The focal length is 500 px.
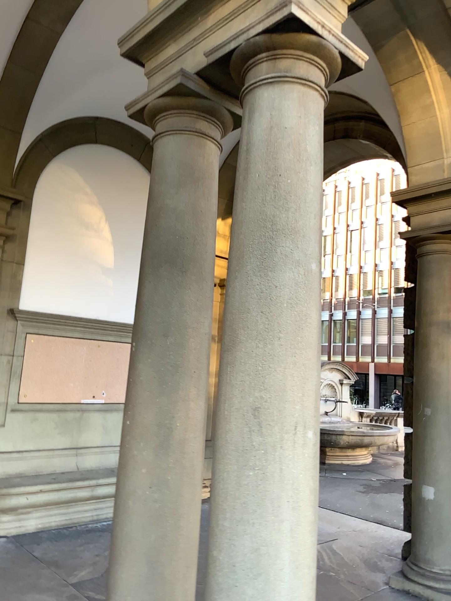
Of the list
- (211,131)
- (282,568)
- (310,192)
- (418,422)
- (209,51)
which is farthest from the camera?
(418,422)

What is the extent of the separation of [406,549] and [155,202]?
3885 millimetres

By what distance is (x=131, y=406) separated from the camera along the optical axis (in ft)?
7.71

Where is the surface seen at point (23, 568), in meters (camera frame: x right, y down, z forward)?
(-1.64, 2.23, 4.05)

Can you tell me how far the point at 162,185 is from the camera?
8.19 ft

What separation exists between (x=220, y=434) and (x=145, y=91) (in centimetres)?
176

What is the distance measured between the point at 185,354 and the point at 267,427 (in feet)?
2.28

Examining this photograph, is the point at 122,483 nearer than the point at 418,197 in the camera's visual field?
Yes

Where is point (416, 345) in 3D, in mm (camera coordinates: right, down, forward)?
(1767, 473, 4598)

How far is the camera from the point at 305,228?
193cm

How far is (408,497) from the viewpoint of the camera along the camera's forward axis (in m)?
4.41

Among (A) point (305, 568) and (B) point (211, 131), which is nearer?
(A) point (305, 568)

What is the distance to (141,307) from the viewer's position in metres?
2.40

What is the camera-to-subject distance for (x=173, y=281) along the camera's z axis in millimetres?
2408

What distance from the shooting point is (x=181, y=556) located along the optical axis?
2.24 metres

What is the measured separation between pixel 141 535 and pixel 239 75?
81.4 inches

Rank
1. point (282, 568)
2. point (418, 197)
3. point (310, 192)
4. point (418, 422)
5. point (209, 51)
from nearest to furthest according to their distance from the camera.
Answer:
point (282, 568), point (310, 192), point (209, 51), point (418, 422), point (418, 197)

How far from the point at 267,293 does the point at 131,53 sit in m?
1.78

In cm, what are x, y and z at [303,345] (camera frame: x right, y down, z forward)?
(29, 19, 184)

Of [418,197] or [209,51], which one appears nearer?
[209,51]

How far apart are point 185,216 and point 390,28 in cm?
313

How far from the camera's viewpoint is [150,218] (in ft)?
8.17

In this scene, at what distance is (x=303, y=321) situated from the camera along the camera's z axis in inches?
73.1
